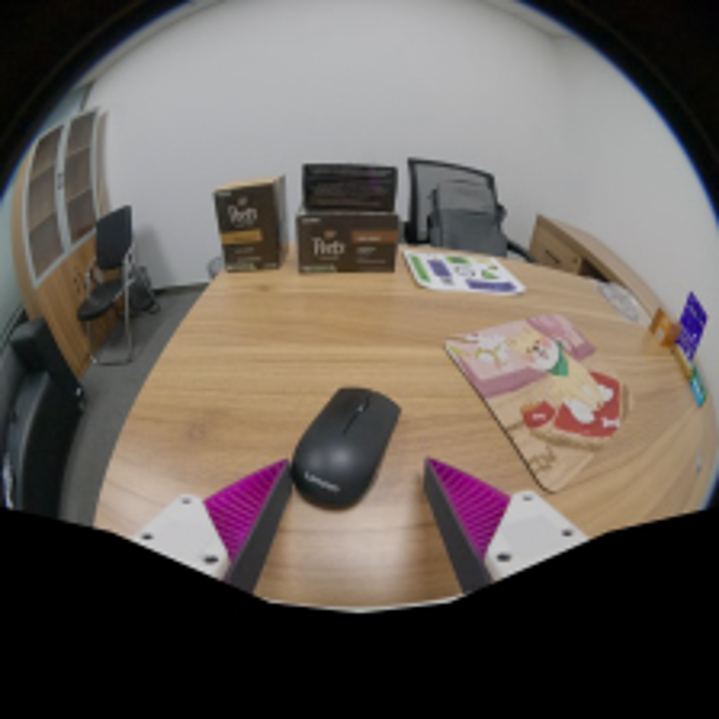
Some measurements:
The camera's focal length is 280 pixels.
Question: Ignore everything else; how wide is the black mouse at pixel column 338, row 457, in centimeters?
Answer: Looks like 5.4 centimeters.

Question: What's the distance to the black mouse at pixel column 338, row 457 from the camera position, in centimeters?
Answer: Around 17.5 centimeters.

